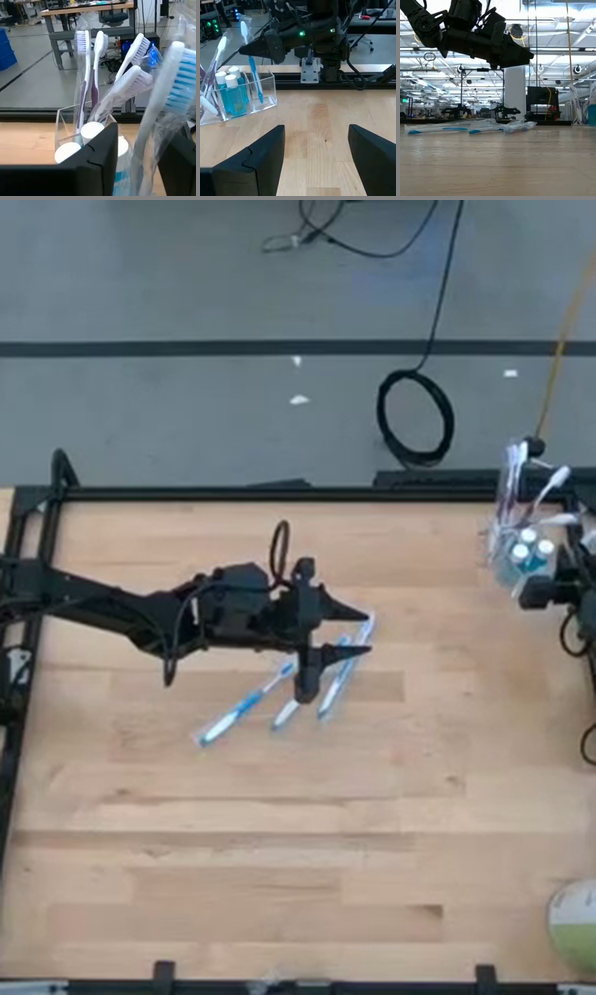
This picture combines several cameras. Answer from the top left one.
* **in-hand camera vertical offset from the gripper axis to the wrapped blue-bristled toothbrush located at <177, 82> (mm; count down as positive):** -37
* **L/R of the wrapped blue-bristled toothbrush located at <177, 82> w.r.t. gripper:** right
